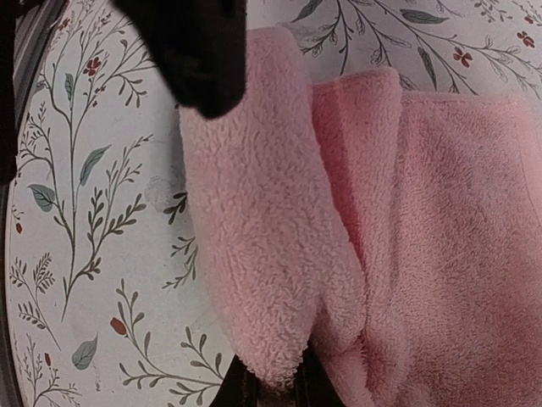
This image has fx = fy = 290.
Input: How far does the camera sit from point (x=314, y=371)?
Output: 2.6 inches
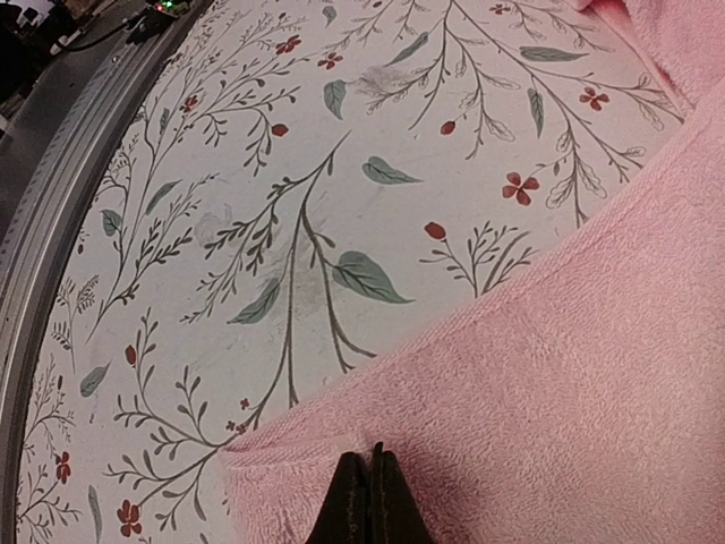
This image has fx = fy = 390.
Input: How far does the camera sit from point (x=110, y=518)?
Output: 5.0 inches
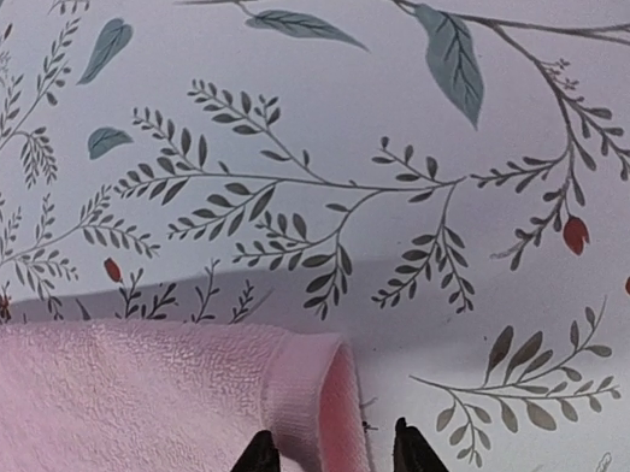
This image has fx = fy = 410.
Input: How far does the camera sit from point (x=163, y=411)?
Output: 4.8 inches
